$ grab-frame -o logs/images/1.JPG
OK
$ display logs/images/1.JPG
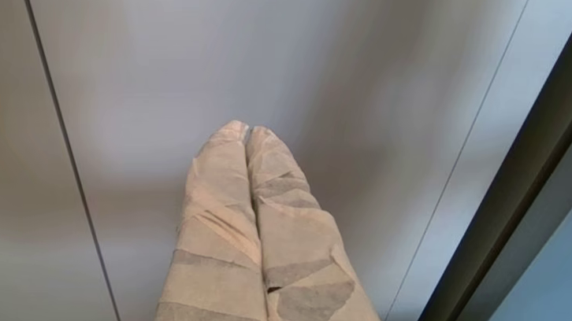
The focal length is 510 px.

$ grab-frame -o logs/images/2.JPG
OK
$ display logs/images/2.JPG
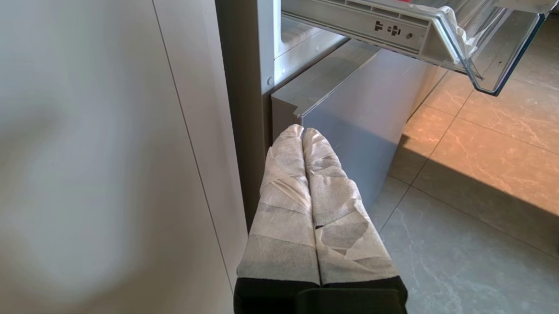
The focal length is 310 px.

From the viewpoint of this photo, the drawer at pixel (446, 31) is 12.0 inches away.
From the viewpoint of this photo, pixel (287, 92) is 15.8 inches away.
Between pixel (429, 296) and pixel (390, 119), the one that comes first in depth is pixel (390, 119).
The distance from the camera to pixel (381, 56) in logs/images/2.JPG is 19.8 inches.
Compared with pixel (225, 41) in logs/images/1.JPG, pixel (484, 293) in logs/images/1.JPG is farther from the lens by 15.3 inches.
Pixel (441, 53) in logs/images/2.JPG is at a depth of 12.4 inches.
